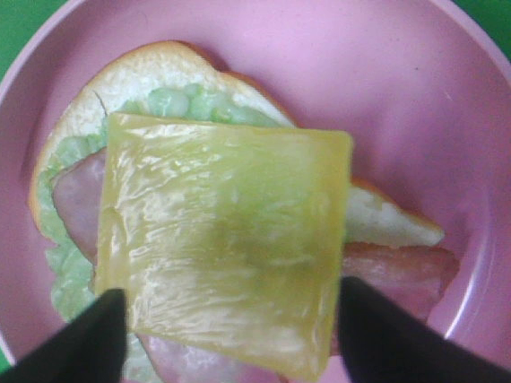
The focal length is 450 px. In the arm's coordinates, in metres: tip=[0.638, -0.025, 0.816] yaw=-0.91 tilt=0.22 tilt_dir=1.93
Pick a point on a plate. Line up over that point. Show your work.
Plate: at (406, 75)
Spot straight below the gripper: (239, 271)
Error right in the image: about 0.052 m
Error up in the image: about 0.061 m
Image right, in the arm's axes = (cos(yaw), sin(yaw)) = (cos(-0.91), sin(-0.91)) = (0.614, -0.790)
Image up, in the arm's axes = (-sin(yaw), cos(yaw)) = (0.790, 0.614)
Move = error right * image right + error up * image up = 0.052 * (0.614, -0.790) + 0.061 * (0.790, 0.614) = (0.080, -0.004) m
Goal = tip + move = (0.638, -0.025) + (0.080, -0.004) = (0.718, -0.029) m
Length of the move = sqrt(0.080^2 + (-0.004)^2) = 0.080 m
Lined up already (within 0.02 m)? 0.080 >= 0.02, so no
